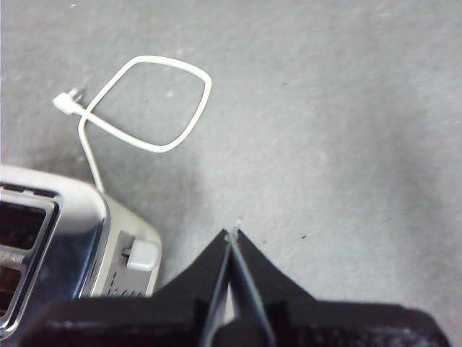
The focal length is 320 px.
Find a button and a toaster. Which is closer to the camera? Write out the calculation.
Button: at (145, 252), depth: about 30.8 cm
Toaster: at (73, 243), depth: about 27.3 cm
Depths: 27.3 < 30.8
Closer to the camera: toaster
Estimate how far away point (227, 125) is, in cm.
51.2
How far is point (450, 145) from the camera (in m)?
0.472
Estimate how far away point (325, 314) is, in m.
0.056
